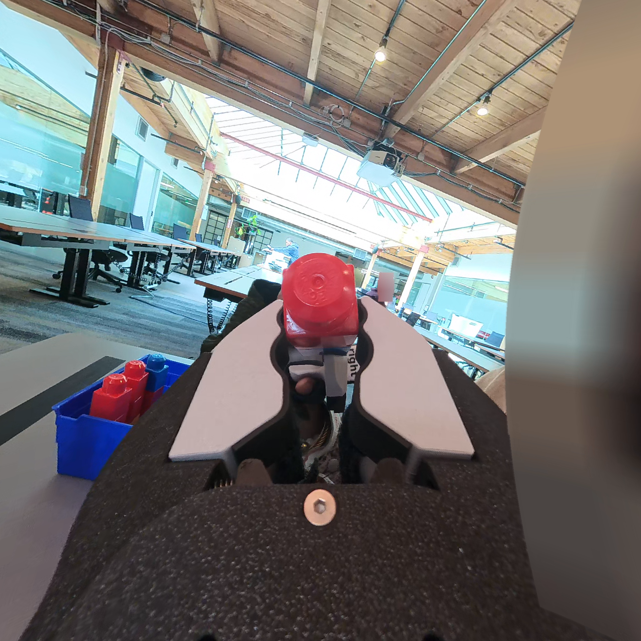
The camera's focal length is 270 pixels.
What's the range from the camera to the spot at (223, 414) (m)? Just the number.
0.07
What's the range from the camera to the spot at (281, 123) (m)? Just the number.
3.83
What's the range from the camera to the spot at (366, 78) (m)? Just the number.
3.21
